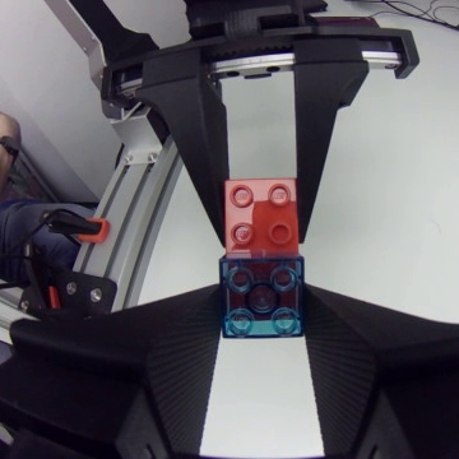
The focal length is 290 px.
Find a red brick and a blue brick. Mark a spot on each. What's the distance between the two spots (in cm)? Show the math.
Red brick: pixel (263, 216), depth ≈ 12.8 cm
Blue brick: pixel (262, 296), depth ≈ 10.7 cm
Gap across the image ≈ 3.0 cm
Depth gap = 12.8 - 10.7 = 2.1 cm
Total distance = √(gap across the image² + depth gap²) = √(3.0² + 2.1²) = 3.7 cm
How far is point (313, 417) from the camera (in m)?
0.199
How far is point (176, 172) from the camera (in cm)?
36.8
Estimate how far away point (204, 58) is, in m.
0.119
